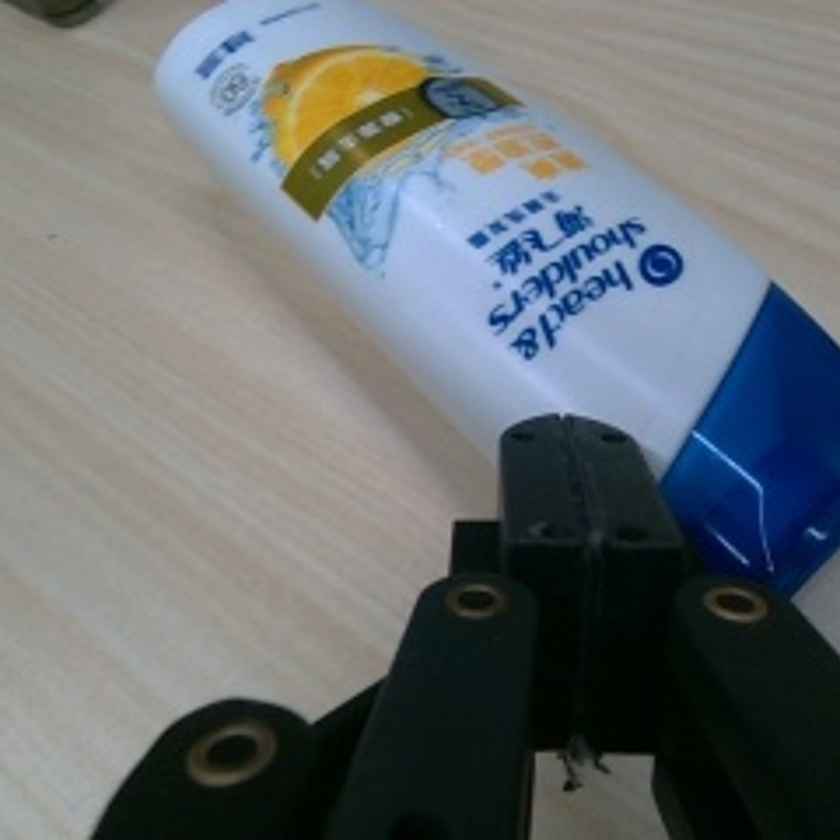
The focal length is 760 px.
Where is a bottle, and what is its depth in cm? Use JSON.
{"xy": [533, 278], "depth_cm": 12.7}
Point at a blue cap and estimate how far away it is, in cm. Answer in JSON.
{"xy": [799, 456], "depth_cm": 10.3}
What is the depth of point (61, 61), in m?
0.226
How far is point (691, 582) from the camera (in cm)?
7.4
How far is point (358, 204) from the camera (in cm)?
13.9
